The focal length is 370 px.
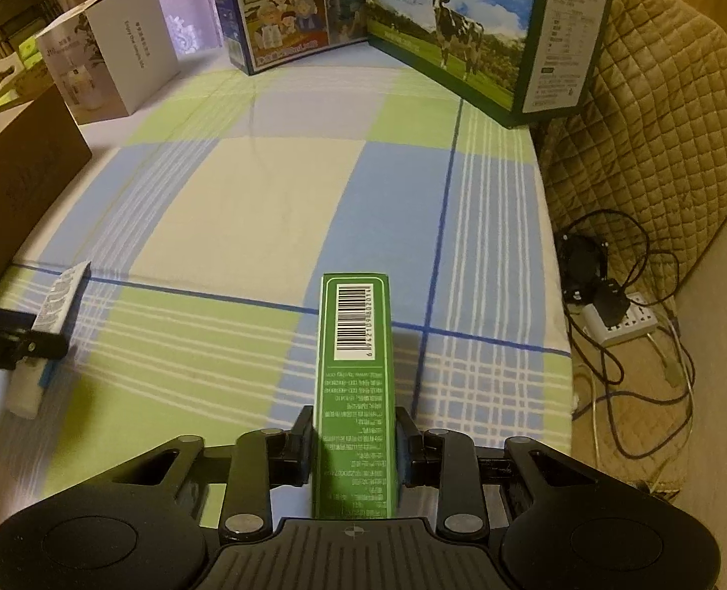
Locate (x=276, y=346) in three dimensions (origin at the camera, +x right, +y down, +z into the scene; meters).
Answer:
(-0.050, 0.029, 0.211)

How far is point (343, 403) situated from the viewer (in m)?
0.119

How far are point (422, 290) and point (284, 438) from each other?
147 millimetres

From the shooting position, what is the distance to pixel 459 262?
0.238m

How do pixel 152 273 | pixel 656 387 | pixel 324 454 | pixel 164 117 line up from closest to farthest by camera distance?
1. pixel 324 454
2. pixel 152 273
3. pixel 164 117
4. pixel 656 387

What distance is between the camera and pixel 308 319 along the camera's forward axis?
21.9 centimetres

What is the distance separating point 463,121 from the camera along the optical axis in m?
0.327

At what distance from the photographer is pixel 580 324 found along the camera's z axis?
55.1 centimetres

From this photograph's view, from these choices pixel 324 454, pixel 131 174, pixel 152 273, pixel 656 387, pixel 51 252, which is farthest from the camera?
pixel 656 387

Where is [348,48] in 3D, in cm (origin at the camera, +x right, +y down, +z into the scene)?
(-1.8, -34.6, 44.1)

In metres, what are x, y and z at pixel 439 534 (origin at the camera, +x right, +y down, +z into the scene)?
(0.014, 0.042, 0.055)

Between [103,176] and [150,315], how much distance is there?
0.723 feet

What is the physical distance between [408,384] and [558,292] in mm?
120

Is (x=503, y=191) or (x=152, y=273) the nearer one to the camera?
(x=152, y=273)

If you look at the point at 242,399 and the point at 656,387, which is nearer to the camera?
the point at 242,399

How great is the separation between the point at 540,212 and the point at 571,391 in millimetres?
139

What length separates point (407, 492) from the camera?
0.157 metres

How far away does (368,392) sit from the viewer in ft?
0.398

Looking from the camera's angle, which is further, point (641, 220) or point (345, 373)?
point (641, 220)

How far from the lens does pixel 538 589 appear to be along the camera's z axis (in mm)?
37

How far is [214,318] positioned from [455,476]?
0.622ft

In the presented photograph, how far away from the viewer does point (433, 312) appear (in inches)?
8.62

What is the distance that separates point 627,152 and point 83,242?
2.252ft
